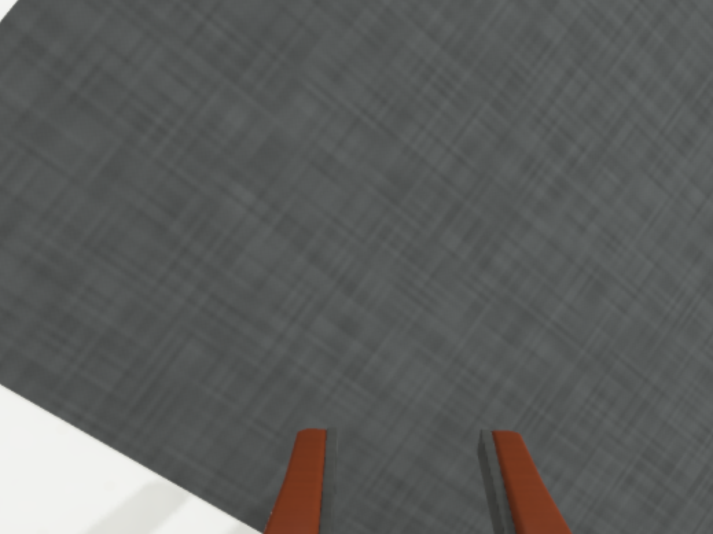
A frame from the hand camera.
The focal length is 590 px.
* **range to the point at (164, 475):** 0.150 m
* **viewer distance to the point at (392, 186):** 0.155 m
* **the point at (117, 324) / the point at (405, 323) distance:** 0.072 m
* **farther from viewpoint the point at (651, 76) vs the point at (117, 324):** the point at (651, 76)
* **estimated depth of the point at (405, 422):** 0.164 m
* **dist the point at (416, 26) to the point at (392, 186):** 0.041 m
